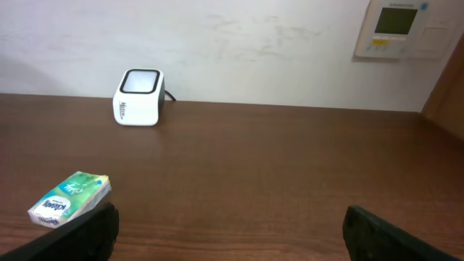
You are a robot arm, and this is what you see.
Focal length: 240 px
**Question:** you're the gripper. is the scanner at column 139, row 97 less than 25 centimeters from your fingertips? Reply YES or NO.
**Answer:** NO.

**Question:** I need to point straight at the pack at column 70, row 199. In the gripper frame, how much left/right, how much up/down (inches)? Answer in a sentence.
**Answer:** The sideways and vertical offset from the gripper's axis to the pack at column 70, row 199 is 7.5 inches to the left and 4.7 inches down.

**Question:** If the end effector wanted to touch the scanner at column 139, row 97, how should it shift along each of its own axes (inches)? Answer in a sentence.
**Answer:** In the end effector's frame, the offset from the fingertips to the scanner at column 139, row 97 is 7.3 inches to the left, 2.6 inches down and 15.2 inches forward.

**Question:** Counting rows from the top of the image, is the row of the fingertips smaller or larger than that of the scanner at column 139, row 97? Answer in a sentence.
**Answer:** The row number is larger for the fingertips.

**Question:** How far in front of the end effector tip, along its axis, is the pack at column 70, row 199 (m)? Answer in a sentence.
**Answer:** The forward offset of the pack at column 70, row 199 from the gripper's fingertips along the tool axis is 0.144 meters.

